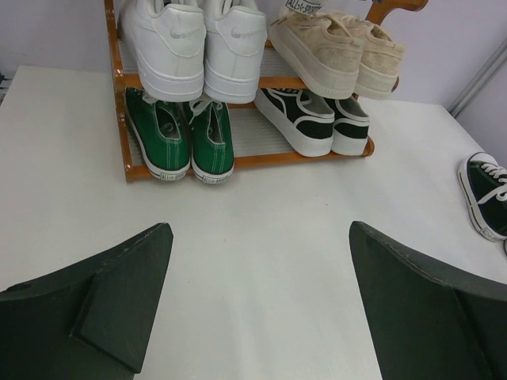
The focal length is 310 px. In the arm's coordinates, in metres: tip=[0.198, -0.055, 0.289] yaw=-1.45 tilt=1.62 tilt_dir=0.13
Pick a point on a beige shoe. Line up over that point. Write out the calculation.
Beige shoe: pixel (315, 43)
Going straight down, the gripper lands at: (204, 370)
Error right in the picture ≈ 0.097 m
Error up in the picture ≈ 0.397 m
Picture right, in the arm's axes = (cos(yaw), sin(yaw)) = (cos(-1.45), sin(-1.45)) = (0.121, -0.993)
Picture up, in the arm's axes = (-sin(yaw), cos(yaw)) = (0.993, 0.121)
Move = error right × picture right + error up × picture up = 0.097 × (0.121, -0.993) + 0.397 × (0.993, 0.121) = (0.406, -0.048) m
Target = tip + move = (0.198, -0.055) + (0.406, -0.048) = (0.604, -0.103) m
Distance to move = √(0.406² + (-0.048)²) = 0.409 m
Lined up to begin with (within 0.02 m)? 0.409 ≥ 0.02, so no
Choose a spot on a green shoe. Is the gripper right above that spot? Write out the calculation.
Green shoe: pixel (154, 118)
Going straight down, the gripper lands at: (204, 370)
Error right in the picture ≈ -0.126 m
Error up in the picture ≈ 0.313 m
Picture right, in the arm's axes = (cos(yaw), sin(yaw)) = (cos(-1.45), sin(-1.45)) = (0.121, -0.993)
Picture up, in the arm's axes = (-sin(yaw), cos(yaw)) = (0.993, 0.121)
Move = error right × picture right + error up × picture up = -0.126 × (0.121, -0.993) + 0.313 × (0.993, 0.121) = (0.296, 0.163) m
Target = tip + move = (0.198, -0.055) + (0.296, 0.163) = (0.494, 0.108) m
Distance to move = √(0.296² + 0.163²) = 0.338 m
Lined up (within 0.02 m)? 0.338 ≥ 0.02, so no
